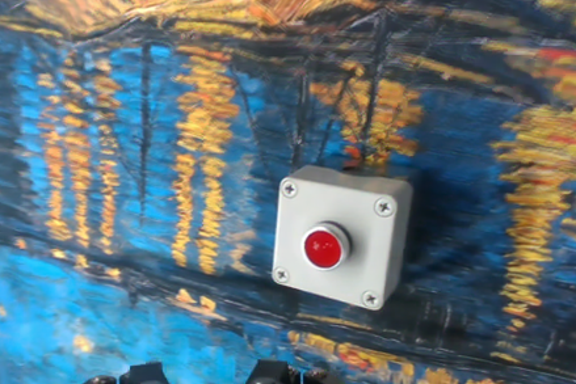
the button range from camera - 36.1 centimeters.
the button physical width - 2.8 centimeters.
